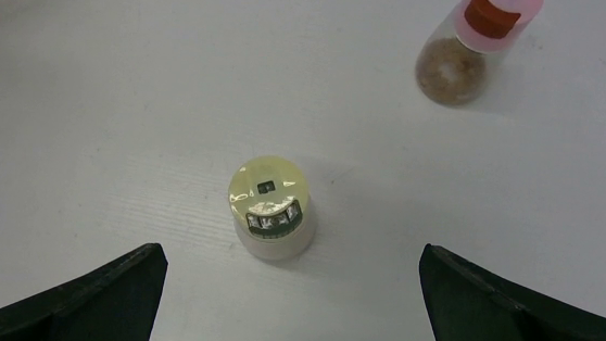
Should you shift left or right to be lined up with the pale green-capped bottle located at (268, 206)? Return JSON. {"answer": "left"}
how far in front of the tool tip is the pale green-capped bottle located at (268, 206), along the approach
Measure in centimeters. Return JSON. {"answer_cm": 7.1}
